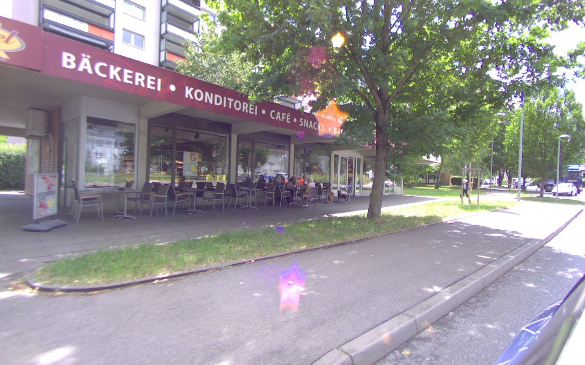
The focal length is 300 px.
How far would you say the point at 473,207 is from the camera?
13.5m

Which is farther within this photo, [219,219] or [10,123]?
[10,123]

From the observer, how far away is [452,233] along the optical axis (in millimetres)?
7347

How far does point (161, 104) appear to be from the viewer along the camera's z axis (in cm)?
860

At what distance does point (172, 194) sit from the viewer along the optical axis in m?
10.4

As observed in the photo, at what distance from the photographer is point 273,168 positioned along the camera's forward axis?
22555mm

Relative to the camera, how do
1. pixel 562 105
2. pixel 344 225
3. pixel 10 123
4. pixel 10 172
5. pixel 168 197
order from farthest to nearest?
pixel 562 105, pixel 10 172, pixel 10 123, pixel 168 197, pixel 344 225

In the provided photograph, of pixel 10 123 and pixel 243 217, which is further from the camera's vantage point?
pixel 10 123

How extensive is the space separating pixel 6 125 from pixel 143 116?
9226 mm

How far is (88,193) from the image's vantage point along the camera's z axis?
785 cm

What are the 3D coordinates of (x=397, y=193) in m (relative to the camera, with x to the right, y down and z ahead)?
(8.76, 1.14, 24.36)

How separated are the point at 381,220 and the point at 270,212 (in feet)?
12.9

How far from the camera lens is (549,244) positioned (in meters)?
7.15

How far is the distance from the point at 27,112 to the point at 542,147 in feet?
113

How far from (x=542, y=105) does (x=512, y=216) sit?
69.9 ft

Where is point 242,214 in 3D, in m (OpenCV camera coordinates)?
(-1.53, 1.12, 9.90)

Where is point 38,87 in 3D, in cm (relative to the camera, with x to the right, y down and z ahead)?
(-646, -229, 782)

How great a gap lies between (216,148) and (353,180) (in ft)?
29.6

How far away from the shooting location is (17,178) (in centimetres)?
1699

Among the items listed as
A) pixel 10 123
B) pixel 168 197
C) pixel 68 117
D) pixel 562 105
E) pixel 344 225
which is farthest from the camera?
pixel 562 105

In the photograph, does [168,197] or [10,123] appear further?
[10,123]

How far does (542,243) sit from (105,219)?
1053 centimetres

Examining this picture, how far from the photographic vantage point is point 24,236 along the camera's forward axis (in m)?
5.87
